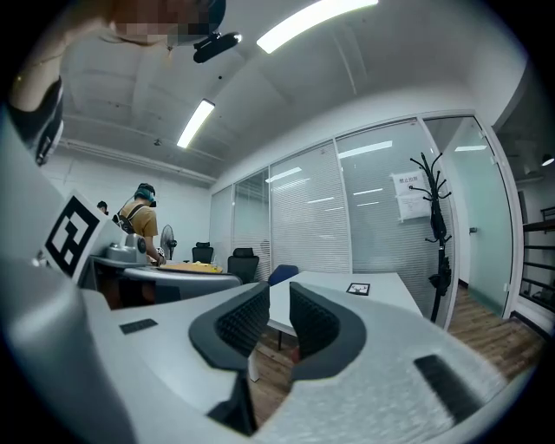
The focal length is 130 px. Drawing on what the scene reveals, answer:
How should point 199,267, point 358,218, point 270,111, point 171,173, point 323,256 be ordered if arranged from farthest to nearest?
point 171,173, point 270,111, point 199,267, point 323,256, point 358,218

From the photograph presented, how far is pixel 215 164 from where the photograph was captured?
3764 mm

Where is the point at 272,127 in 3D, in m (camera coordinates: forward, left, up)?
(2.263, 0.116, 1.775)

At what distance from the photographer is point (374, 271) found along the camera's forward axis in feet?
3.476

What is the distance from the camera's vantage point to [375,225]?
1.124 m

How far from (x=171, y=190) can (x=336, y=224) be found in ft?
12.610

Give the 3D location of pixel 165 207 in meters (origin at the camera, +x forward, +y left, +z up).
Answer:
(2.653, 2.835, 0.261)

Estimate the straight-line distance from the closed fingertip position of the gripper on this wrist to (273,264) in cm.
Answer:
185.0

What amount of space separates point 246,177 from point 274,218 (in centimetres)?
118.3

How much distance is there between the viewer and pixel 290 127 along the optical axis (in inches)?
77.64

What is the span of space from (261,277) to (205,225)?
239.3 centimetres

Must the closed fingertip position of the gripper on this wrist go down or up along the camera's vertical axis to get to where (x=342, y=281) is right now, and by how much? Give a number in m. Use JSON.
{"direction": "down", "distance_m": 0.489}

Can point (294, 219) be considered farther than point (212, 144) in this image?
No

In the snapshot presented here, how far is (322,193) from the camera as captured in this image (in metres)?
1.524

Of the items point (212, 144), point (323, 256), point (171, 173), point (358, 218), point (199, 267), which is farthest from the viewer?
point (212, 144)

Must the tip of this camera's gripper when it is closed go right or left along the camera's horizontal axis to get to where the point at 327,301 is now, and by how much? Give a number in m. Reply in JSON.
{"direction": "right", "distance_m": 0.038}

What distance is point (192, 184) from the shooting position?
3331 mm

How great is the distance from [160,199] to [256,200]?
2.579 m

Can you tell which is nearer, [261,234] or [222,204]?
[261,234]

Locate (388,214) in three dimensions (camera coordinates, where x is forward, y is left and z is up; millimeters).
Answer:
(1050, -1064, 34)

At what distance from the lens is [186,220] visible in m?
3.002

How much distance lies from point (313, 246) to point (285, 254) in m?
0.421

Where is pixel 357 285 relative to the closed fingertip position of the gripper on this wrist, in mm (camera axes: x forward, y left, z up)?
(711, -594, -449)

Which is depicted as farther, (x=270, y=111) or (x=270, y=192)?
(x=270, y=111)

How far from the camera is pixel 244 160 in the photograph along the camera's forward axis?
2707 millimetres

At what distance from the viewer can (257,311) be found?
3.38 inches

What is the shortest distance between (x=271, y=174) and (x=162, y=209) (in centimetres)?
284.8
